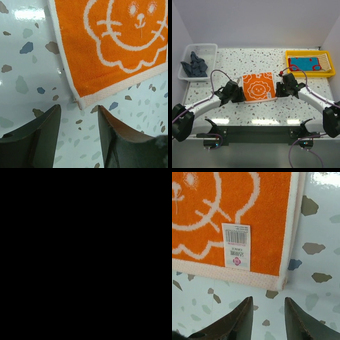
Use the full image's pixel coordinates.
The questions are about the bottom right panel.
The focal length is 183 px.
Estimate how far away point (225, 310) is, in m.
0.24
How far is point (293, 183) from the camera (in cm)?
15.2
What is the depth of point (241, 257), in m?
0.19
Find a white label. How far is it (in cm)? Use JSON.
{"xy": [235, 244], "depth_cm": 19.0}
